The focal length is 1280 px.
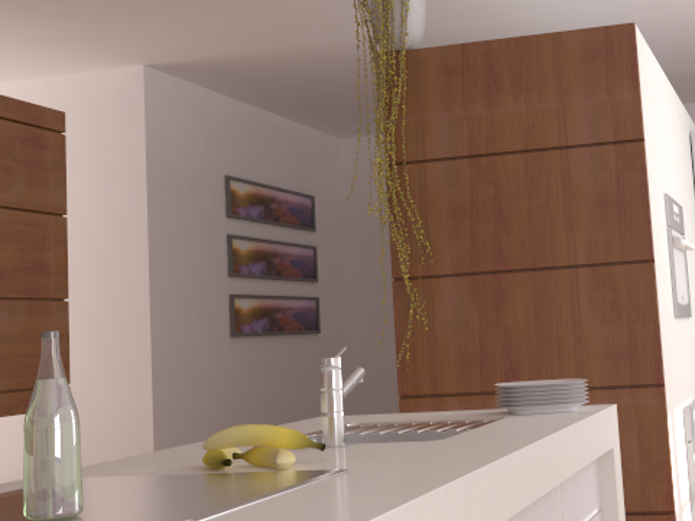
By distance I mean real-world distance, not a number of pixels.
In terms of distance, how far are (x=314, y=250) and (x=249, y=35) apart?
2870 millimetres

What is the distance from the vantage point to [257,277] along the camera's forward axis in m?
7.94

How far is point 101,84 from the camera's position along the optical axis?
22.4 ft

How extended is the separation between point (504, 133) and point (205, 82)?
3.31 m

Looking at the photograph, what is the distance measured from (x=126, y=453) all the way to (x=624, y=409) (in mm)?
3276

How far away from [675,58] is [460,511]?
5.82 m

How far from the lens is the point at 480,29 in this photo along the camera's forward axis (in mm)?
6284

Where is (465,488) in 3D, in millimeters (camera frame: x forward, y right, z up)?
(1861, 171, -326)

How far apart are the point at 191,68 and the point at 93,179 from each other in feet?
2.57

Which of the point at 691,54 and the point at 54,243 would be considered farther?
the point at 691,54

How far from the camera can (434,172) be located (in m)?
4.40

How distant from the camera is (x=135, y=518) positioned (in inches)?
62.5

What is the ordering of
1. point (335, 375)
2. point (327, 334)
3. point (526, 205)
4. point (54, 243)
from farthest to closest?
point (327, 334) → point (54, 243) → point (526, 205) → point (335, 375)

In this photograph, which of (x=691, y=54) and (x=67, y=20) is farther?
(x=691, y=54)

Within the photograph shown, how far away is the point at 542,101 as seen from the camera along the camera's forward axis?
14.0 ft

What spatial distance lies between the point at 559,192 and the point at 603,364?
23.0 inches

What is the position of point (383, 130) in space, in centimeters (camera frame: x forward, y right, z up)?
(444, 13, 45)

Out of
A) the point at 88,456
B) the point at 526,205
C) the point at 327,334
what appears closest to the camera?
the point at 526,205

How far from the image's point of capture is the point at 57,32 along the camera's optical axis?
19.7 feet

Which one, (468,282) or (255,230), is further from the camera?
(255,230)

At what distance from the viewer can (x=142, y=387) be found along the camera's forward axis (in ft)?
21.9

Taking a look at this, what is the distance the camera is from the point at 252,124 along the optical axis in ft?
26.4

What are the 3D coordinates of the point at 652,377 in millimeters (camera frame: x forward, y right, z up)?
(4121, 984, -378)
